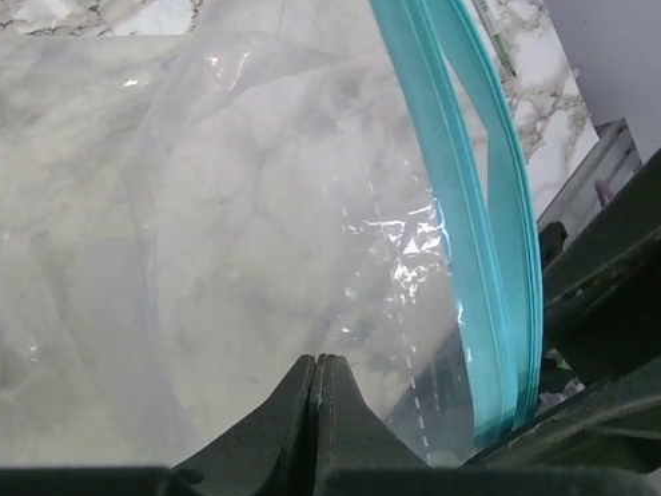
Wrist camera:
(1) left shift needed to align gripper with the bag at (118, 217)?
Solution: Yep.
